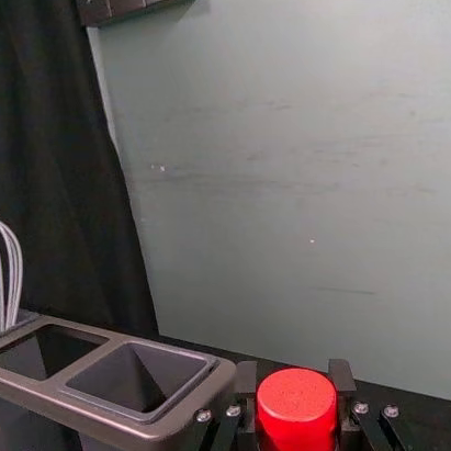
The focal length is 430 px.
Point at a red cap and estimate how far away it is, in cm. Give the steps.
Position in the image: (297, 399)
Edge pixels: (258, 416), (336, 416)
Size in the image = 336 − 258 = 78 px
Actual size ≈ 2.4 cm
Depth = focal length × actual size / size in the image = 430 × 2.4 / 78 = 13.2 cm
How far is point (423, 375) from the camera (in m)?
0.748
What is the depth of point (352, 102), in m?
0.660
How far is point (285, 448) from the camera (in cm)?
12.7
